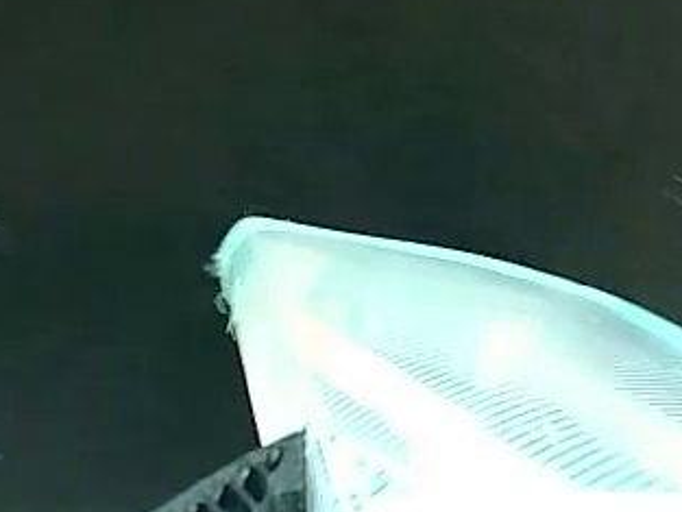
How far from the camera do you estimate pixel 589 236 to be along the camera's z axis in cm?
31.5

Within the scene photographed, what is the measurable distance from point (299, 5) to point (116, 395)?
142mm

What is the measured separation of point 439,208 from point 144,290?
0.098m

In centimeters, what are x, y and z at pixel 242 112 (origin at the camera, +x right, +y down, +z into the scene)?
(-3.2, -4.7, 33.1)

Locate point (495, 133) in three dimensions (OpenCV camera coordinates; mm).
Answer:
(51, -40, 324)

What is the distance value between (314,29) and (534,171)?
3.46 inches

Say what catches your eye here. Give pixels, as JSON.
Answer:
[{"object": "pouch", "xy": [580, 430]}]

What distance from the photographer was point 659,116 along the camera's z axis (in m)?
0.322

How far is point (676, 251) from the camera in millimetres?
312

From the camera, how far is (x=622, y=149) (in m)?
0.321

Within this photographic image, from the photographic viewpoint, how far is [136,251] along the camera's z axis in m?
0.323

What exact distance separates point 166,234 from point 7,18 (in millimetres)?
93

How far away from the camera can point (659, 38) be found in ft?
1.077

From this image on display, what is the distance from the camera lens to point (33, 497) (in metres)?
0.308

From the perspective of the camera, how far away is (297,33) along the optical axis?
336 millimetres
